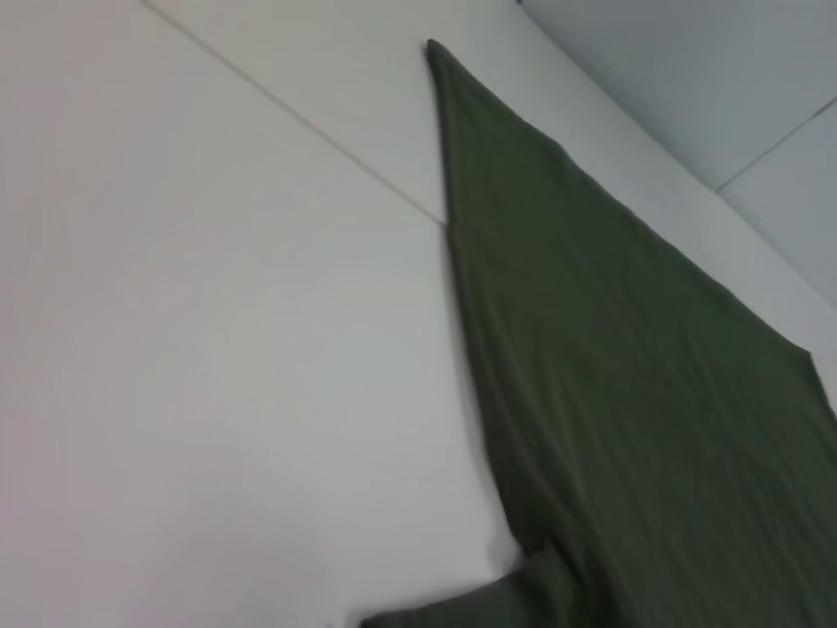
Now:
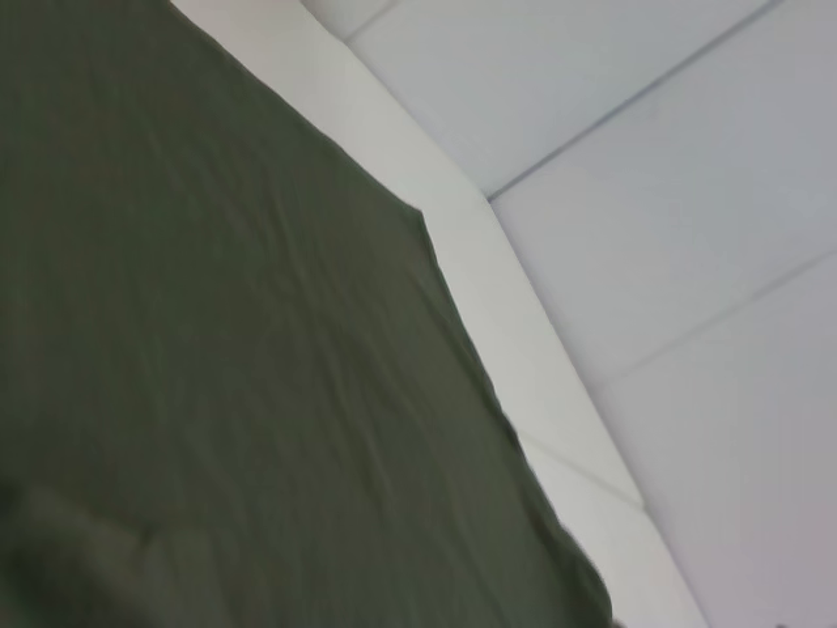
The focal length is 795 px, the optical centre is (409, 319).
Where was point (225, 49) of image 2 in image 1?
[637, 216]
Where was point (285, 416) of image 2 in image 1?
[730, 539]
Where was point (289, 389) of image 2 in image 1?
[728, 515]
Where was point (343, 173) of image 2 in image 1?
[736, 318]
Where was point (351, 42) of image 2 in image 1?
[722, 191]
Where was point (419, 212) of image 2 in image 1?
[808, 353]
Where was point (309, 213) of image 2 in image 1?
[716, 357]
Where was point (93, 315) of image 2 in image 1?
[598, 440]
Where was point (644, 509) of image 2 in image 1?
out of view
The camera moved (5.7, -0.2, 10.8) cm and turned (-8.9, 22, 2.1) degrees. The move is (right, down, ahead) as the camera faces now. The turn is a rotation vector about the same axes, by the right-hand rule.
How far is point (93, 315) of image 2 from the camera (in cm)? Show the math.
Match in image 1: (598, 440)
Lens distortion: small
Corrected for the turn = (598, 440) rotated by (8.9, -22, -2.1) degrees = (289, 312)
Disparity in x = 289 - 93 = 196 px
Pixels from centre = 289 - 409 = -120 px
Depth = (focal length * move right - pixels from centre * move ahead) / disparity = (795 * 5.7 - (-120) * 10.8) / 196 = (4531.5 - (-1296)) / 196 = 5827.5 / 196 = 29.7 cm
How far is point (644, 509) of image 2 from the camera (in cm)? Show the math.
Match in image 1: out of view, so can't triangulate
Depth: about 97.5 cm
